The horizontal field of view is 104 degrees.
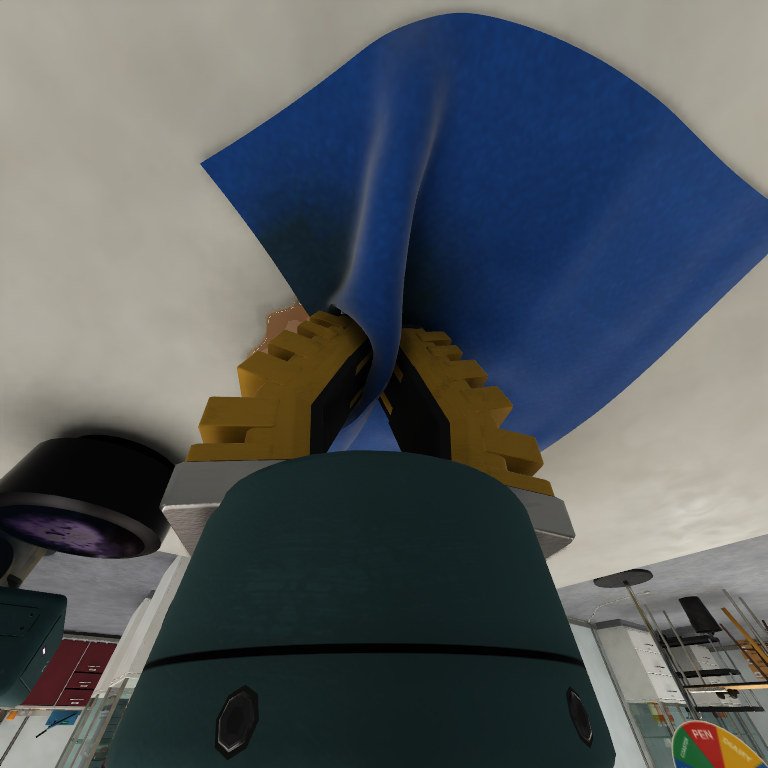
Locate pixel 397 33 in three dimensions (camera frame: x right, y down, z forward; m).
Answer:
(0.003, -0.080, 0.068)

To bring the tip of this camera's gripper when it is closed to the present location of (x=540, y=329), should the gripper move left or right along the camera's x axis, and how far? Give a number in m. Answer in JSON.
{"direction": "right", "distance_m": 0.067}

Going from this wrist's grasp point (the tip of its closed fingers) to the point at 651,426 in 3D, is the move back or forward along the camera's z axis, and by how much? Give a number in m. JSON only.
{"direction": "forward", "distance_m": 0.044}

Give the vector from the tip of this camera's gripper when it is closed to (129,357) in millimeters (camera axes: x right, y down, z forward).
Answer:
(-109, -5, 14)

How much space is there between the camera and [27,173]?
8.7 centimetres

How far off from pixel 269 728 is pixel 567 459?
0.200 m

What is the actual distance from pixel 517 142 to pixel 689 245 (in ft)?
0.231

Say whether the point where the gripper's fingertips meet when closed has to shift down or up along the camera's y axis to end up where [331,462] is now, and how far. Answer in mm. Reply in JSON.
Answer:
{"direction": "down", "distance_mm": 19}

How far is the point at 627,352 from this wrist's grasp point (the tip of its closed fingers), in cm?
10.9

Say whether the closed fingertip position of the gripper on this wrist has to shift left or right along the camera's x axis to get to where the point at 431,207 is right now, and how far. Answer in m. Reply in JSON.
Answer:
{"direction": "right", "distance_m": 0.018}

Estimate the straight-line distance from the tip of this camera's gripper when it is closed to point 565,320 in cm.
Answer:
7.8

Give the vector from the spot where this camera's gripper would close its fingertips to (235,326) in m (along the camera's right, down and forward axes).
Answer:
(-0.057, -0.017, 0.003)

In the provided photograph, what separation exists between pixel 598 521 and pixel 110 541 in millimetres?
331

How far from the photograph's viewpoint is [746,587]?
3.207 metres

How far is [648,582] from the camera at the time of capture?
10.156 feet

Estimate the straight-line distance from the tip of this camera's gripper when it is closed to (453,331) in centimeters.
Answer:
3.4

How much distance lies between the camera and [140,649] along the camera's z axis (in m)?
1.756

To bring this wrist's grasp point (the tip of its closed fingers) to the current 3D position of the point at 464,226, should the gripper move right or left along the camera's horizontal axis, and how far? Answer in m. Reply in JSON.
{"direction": "right", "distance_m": 0.029}

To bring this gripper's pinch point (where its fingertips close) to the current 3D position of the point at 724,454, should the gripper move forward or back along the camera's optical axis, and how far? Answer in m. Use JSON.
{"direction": "forward", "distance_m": 0.061}

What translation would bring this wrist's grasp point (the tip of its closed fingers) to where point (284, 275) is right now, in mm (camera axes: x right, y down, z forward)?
(-32, -32, -12)
